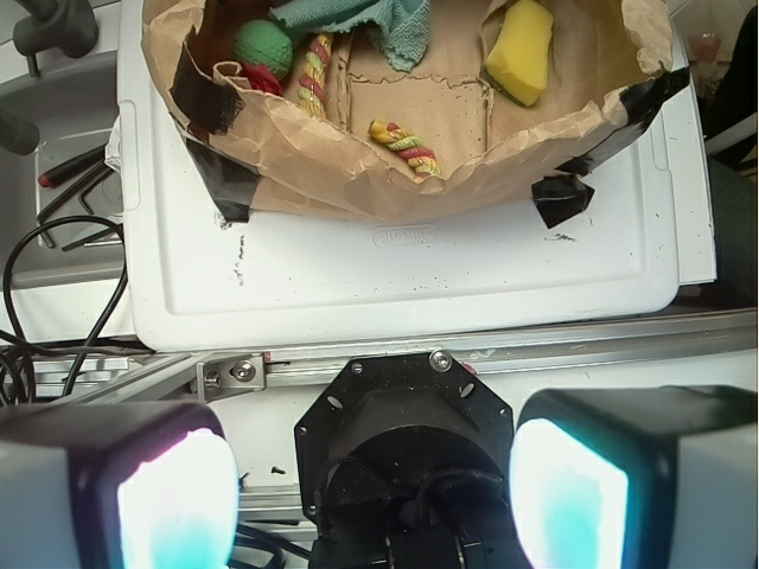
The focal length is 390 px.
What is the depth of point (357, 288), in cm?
29.5
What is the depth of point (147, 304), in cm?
30.1
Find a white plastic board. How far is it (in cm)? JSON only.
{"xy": [402, 273], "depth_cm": 29.4}
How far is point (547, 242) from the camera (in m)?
0.290
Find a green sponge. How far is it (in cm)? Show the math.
Location: (521, 50)
Edges: (497, 39), (548, 62)
Span in the image = √((548 - 497)² + (62 - 39)²) = 56 px
Actual span ≈ 4.0 cm
Depth = focal length · actual span / span in the image = 390 · 4.0 / 56 = 27.9 cm
